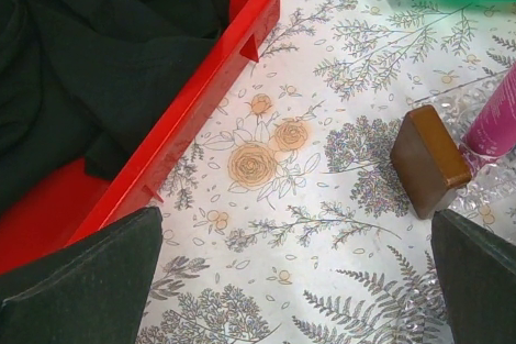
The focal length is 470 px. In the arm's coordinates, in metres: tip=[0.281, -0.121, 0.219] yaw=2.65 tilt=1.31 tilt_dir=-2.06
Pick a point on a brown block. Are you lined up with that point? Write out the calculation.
Brown block: pixel (433, 168)
Spot straight below the gripper: (305, 307)
Offset right in the picture ≈ 0.084 m
Offset up in the picture ≈ 0.077 m
Picture right, in the arm's axes = (cos(yaw), sin(yaw)) = (cos(2.65), sin(2.65)) = (-0.882, 0.472)
Picture up, in the arm's axes = (-sin(yaw), cos(yaw)) = (-0.472, -0.882)
Move = offset right × picture right + offset up × picture up = 0.084 × (-0.882, 0.472) + 0.077 × (-0.472, -0.882) = (-0.110, -0.028) m
New position = tip + move = (0.281, -0.121) + (-0.110, -0.028) = (0.171, -0.149) m
Distance to move = √((-0.110)² + (-0.028)²) = 0.114 m
Lined up (within 0.02 m)? 0.114 ≥ 0.02, so no
